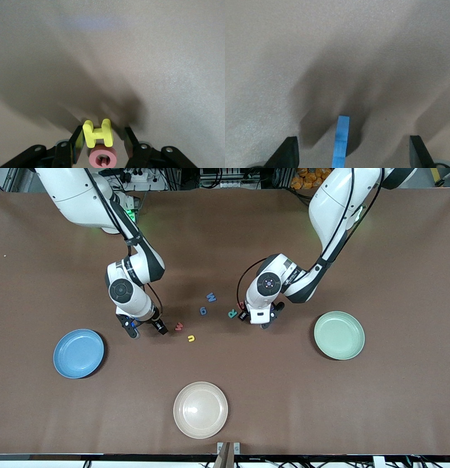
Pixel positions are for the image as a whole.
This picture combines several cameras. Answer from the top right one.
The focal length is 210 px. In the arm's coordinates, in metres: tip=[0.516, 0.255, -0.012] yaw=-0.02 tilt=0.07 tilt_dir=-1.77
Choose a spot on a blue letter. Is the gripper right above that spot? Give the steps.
Blue letter: pixel (340, 153)
Where the gripper would land: (354, 140)
Gap right in the picture ~ -0.007 m
Gap up in the picture ~ 0.006 m, ignoring height (the point only appears below the landing spot because of the viewpoint)
Picture right, in the arm's axes = (cos(yaw), sin(yaw)) = (cos(-0.02), sin(-0.02)) = (1.000, -0.020)
Picture up, in the arm's axes = (-sin(yaw), cos(yaw)) = (0.020, 1.000)
Move = gap right * picture right + gap up * picture up = -0.007 * (1.000, -0.020) + 0.006 * (0.020, 1.000) = (-0.007, 0.006) m
Target = tip + move = (0.516, 0.255) + (-0.007, 0.006) = (0.509, 0.261) m
Distance to move = sqrt((-0.007)**2 + 0.006**2) = 0.009 m
Lined up (within 0.02 m)? 0.009 < 0.02, so yes
